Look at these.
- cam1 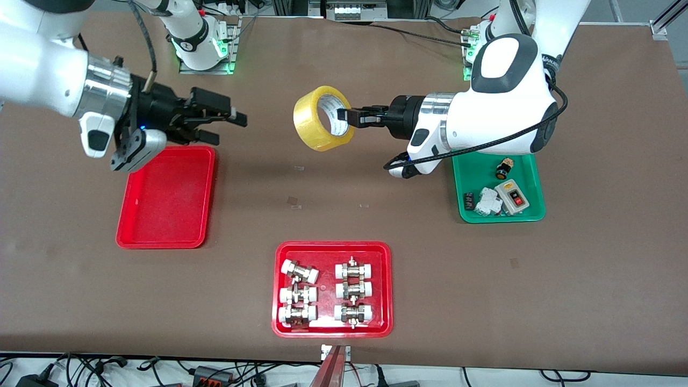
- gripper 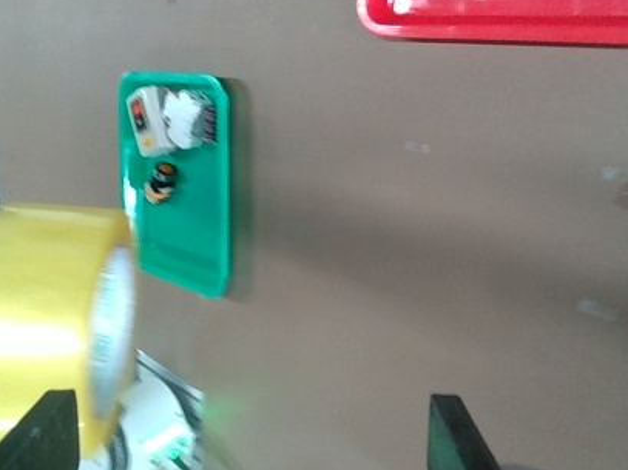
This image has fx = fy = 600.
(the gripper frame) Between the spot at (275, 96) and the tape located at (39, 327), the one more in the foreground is the tape located at (39, 327).
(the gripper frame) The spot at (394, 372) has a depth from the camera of 75.6 centimeters.
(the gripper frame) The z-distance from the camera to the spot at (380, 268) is 73.8 centimeters.
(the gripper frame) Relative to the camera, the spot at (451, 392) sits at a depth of 70.8 centimeters.
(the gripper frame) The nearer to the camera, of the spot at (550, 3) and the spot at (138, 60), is the spot at (550, 3).
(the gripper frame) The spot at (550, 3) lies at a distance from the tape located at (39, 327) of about 51.3 centimeters.
